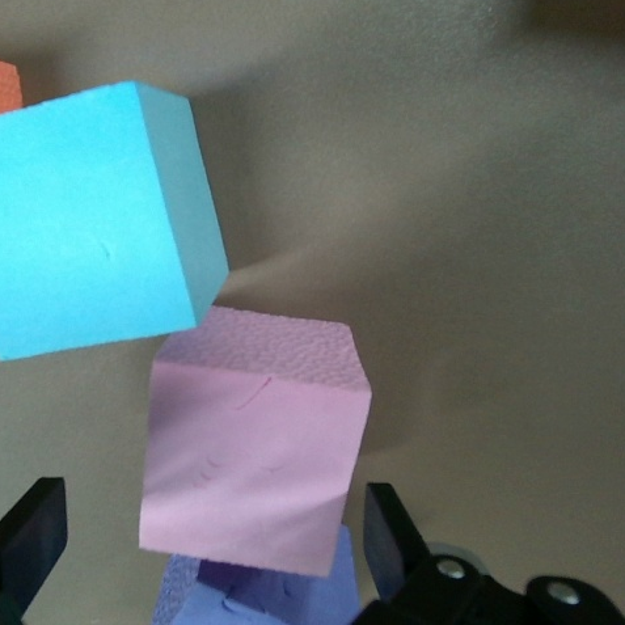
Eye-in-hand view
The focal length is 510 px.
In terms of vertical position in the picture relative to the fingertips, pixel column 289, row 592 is further down.
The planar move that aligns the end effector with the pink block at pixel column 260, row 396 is 1.4 cm to the right and 4.2 cm up.
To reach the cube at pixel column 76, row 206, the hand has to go left.
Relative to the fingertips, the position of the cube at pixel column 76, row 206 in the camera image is higher.
